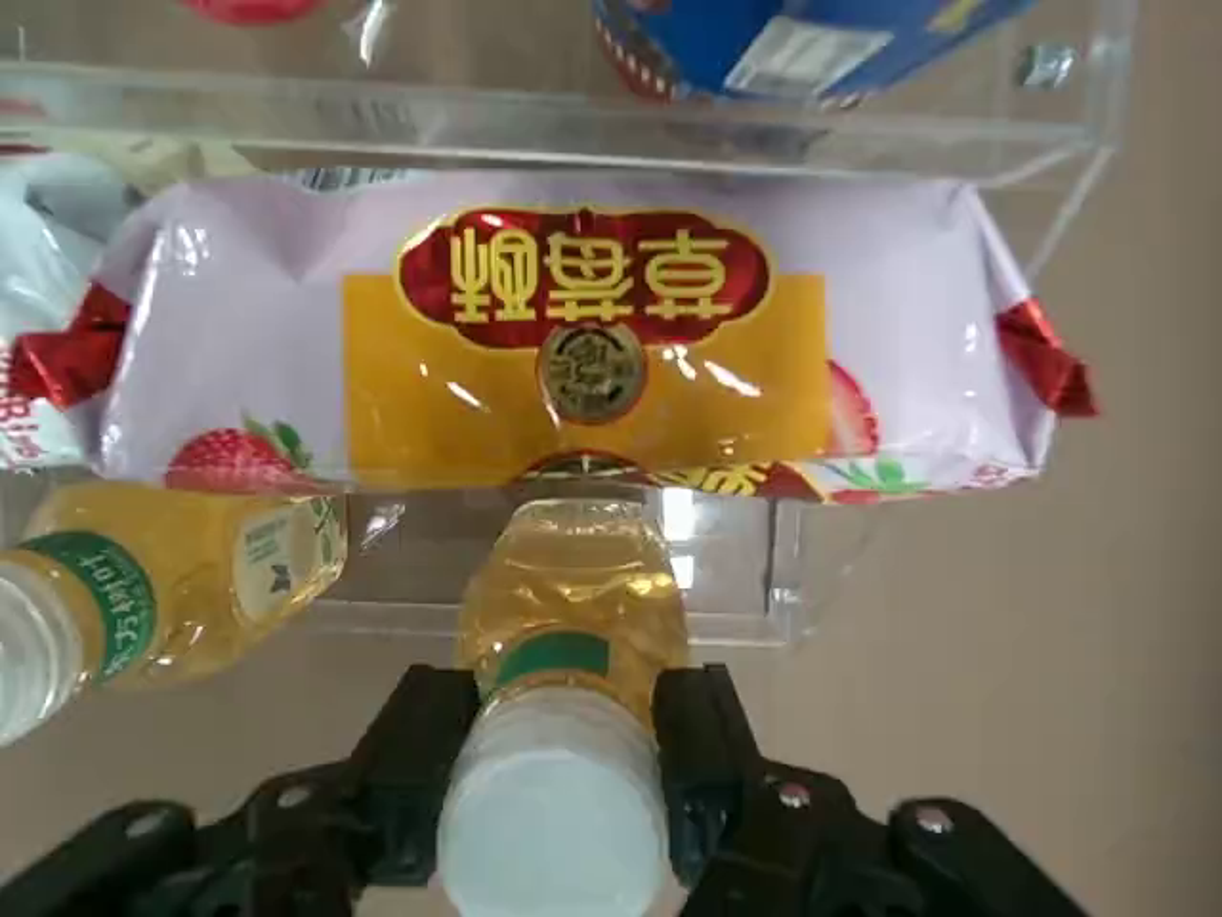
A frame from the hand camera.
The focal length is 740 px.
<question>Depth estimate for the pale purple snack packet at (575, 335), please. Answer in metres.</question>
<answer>roughly 0.124 m</answer>
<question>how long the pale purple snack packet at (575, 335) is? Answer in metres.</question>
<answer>roughly 0.161 m</answer>
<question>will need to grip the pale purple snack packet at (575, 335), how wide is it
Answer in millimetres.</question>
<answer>roughly 53 mm</answer>
